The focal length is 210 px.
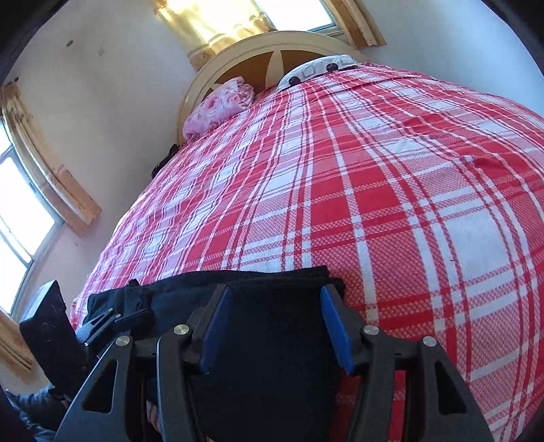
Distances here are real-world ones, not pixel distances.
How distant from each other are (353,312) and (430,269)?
6.8 cm

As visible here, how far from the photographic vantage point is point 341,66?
956 mm

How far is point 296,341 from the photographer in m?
0.112

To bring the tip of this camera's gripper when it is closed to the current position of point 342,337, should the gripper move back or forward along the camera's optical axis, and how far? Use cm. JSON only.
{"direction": "back", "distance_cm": 5.7}

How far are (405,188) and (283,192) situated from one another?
5.42 inches

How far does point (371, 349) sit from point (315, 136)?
1.330 feet

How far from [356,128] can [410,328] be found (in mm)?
360

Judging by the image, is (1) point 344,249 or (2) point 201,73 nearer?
(1) point 344,249

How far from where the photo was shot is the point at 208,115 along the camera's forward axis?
1.186 metres

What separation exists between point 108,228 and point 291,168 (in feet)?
6.110

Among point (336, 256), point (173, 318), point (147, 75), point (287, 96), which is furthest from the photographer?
point (147, 75)

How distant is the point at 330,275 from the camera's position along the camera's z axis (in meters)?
0.139

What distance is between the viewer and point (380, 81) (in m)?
0.535

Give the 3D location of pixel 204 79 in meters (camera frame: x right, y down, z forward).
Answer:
(-0.612, -1.341, 1.375)

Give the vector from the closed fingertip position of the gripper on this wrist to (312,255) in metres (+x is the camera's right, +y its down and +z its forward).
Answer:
(0.027, -0.020, 0.026)

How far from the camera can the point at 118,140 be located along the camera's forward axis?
5.335 feet

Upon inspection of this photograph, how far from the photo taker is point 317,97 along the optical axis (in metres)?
0.628

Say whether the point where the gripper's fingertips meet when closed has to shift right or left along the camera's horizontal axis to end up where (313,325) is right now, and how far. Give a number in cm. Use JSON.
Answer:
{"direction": "right", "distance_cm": 2.2}

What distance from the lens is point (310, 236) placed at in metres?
0.168

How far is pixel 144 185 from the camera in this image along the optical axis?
1.890 metres

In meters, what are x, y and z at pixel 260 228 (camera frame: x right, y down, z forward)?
(-0.014, -0.004, 0.210)

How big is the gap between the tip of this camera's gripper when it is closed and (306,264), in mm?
36

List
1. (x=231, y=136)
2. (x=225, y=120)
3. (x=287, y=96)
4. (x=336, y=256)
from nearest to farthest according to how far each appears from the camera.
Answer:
(x=336, y=256), (x=231, y=136), (x=287, y=96), (x=225, y=120)

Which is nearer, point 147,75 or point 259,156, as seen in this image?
point 259,156

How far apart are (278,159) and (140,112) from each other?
2.227 m

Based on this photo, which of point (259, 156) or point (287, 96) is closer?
point (259, 156)

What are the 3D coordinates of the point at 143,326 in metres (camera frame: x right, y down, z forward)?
(-0.162, 0.115, 0.202)
